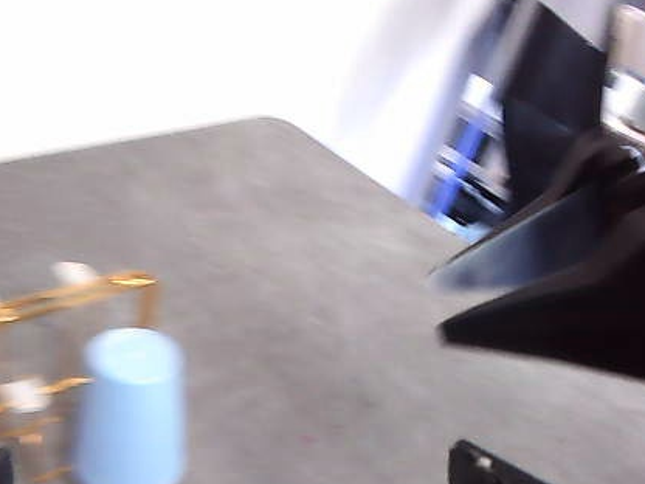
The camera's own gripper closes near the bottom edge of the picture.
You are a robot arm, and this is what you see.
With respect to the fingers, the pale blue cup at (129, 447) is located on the left.
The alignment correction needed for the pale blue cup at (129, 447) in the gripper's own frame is 7.2 cm to the left and 18.3 cm down.
